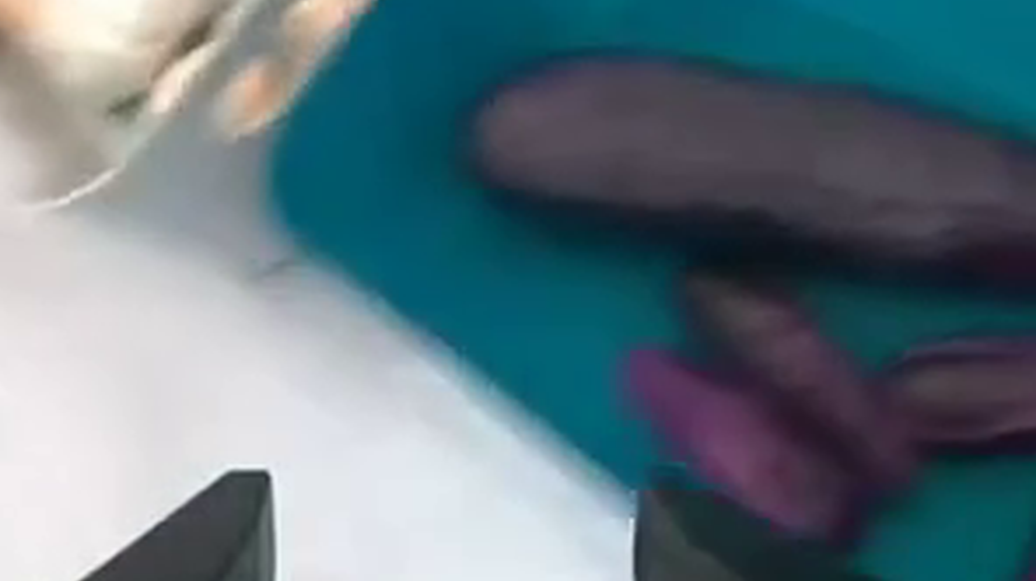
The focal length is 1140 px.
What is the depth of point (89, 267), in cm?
33.6
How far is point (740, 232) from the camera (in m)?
0.226
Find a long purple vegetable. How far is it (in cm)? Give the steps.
Pixel: (743, 166)
Endpoints: (921, 277), (945, 118)
Apparent size = √((945 - 921)² + (277 - 118)²) = 161 px
Real size ≈ 3.1 cm
Distance from the camera = focal length · real size / apparent size = 1140 · 3.1 / 161 = 22.0 cm
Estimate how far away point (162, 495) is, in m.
0.304
